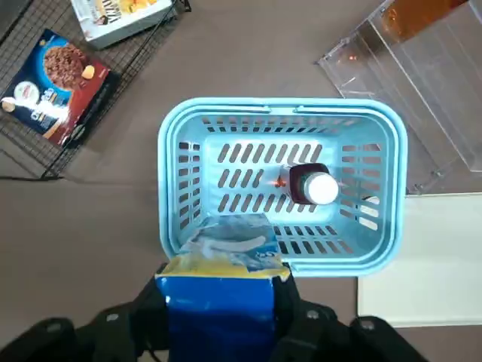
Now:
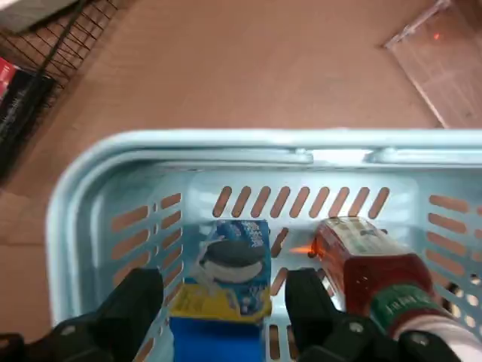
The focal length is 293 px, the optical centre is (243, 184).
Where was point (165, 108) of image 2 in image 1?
[189, 96]
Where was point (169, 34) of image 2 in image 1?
[193, 52]
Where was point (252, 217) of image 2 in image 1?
[242, 162]
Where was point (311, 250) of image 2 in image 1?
[277, 182]
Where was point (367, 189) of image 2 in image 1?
[309, 145]
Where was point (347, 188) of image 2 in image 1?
[298, 145]
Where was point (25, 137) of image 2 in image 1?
[101, 113]
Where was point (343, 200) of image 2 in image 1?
[295, 152]
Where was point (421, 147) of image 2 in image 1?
[311, 105]
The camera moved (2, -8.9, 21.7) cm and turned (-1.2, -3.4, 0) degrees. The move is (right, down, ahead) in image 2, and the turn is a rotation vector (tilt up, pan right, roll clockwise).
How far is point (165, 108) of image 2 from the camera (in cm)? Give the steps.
In image 1: (189, 96)
Lens distortion: small
Corrected for the turn = (189, 96) rotated by (1.2, 3.4, 0) degrees = (207, 90)
Disparity in x = 207 − 165 = 42 px
Pixels from centre = 207 − 243 = -36 px
Depth = (focal length × move right − pixels from centre × move ahead) ÷ disparity = (293 × 2 − (-36) × 21.7) ÷ 42 = (586 − (-781.2)) ÷ 42 = 1367.2 ÷ 42 = 32.6 cm
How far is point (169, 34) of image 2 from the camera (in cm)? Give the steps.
In image 1: (193, 52)
Lens distortion: small
Corrected for the turn = (193, 52) rotated by (1.2, 3.4, 0) degrees = (210, 46)
Disparity in x = 210 − 169 = 41 px
Pixels from centre = 210 − 243 = -33 px
Depth = (focal length × move right − pixels from centre × move ahead) ÷ disparity = (293 × 2 − (-33) × 21.7) ÷ 41 = (586 − (-716.1)) ÷ 41 = 1302.1 ÷ 41 = 31.8 cm
